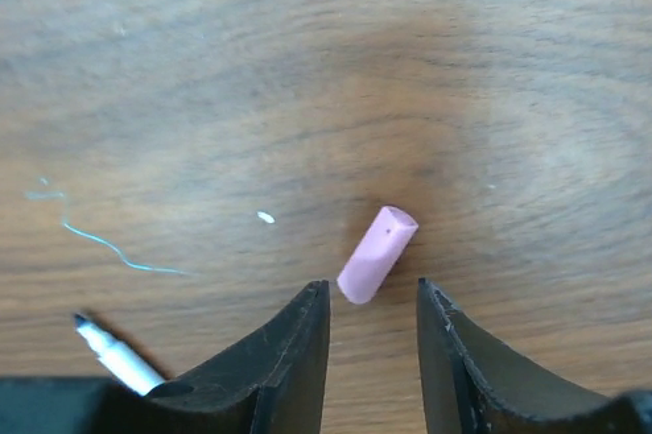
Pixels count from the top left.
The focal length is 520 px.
If you slide a card upward over the picture from the bottom, which of the pink pen cap at x=393, y=228 or the white pen at x=115, y=354 disappears later?
1. the pink pen cap 2. the white pen
1.
If the robot must leave behind whichever item appears nearer the bottom of the photo, which of the white pen at x=115, y=354 or the pink pen cap at x=393, y=228 does it take?
1. the white pen 2. the pink pen cap
2.
Does nudging the white pen at x=115, y=354 toward the left edge of the picture mean closing in on the pink pen cap at x=393, y=228 sideways?
1. no 2. yes
1.
Exchanging the white pen at x=115, y=354 with the pink pen cap at x=393, y=228, does the white pen at x=115, y=354 travel toward the image's right or left side?
1. left 2. right
2.
